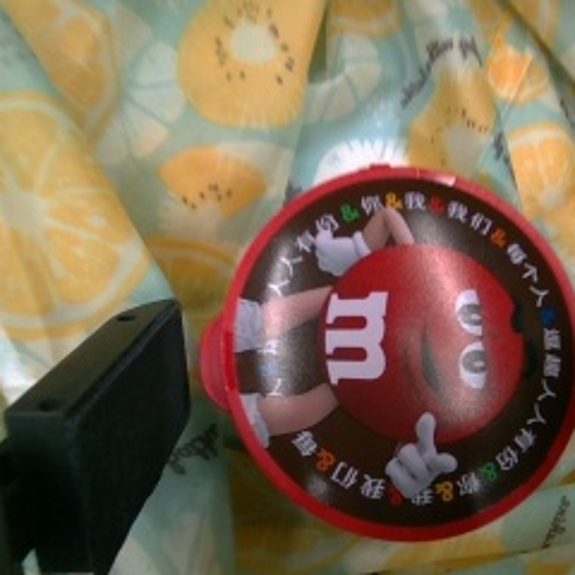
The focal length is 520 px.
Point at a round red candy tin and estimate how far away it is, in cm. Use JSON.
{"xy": [394, 343], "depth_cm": 8.6}
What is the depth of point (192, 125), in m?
0.144
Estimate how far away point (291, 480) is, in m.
0.082
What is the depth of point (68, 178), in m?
0.110
